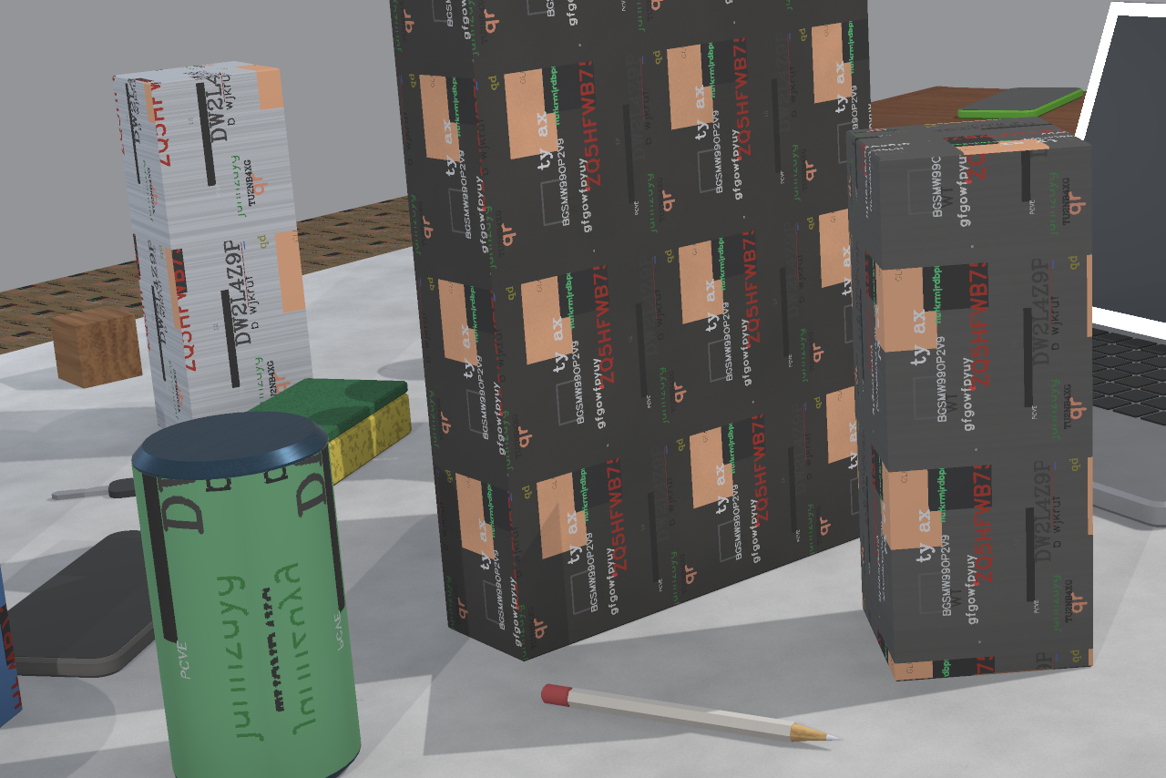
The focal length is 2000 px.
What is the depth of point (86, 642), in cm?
81.1
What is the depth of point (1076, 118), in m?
1.774
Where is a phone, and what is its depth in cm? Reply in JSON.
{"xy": [86, 614], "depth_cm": 84.2}
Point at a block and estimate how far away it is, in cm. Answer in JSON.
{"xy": [96, 346], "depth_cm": 125.2}
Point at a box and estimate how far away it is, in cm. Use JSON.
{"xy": [213, 236], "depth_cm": 107.6}
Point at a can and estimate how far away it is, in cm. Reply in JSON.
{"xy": [248, 597], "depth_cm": 65.6}
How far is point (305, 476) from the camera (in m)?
0.660
